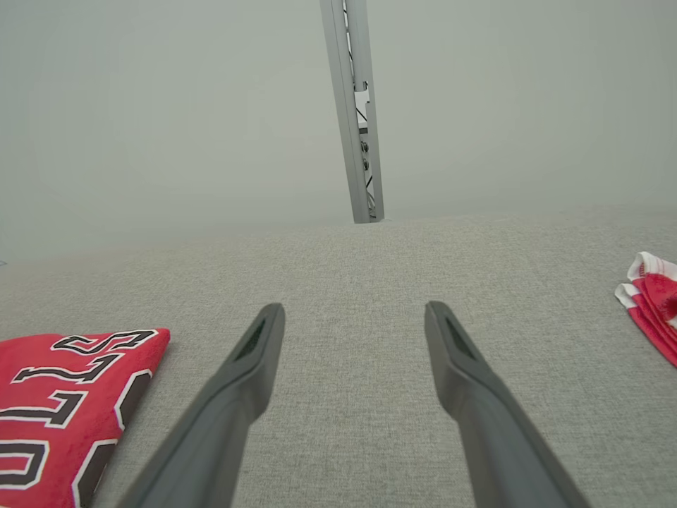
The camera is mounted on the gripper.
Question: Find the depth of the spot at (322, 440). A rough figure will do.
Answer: approx. 7 inches

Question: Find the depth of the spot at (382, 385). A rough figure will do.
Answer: approx. 8 inches

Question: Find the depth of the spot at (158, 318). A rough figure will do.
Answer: approx. 12 inches

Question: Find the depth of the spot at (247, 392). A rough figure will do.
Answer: approx. 3 inches

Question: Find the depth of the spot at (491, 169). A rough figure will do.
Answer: approx. 26 inches

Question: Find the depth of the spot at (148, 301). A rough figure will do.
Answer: approx. 13 inches

